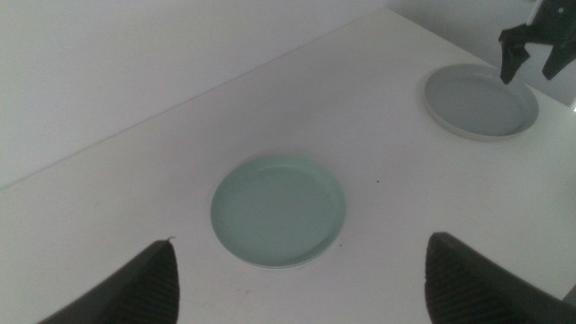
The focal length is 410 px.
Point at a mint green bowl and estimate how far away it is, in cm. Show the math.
Position in the image: (277, 211)
Endpoints: (211, 210), (345, 210)
Size in pixels = 345 - 211 = 134 px
Physical size ≈ 18.5 cm
Depth = focal length · physical size / size in pixels = 410 · 18.5 / 134 = 56.6 cm
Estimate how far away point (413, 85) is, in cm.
72.7
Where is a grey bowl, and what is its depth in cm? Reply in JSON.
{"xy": [479, 101], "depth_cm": 69.5}
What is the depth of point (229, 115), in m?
0.699
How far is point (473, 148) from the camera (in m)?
0.631
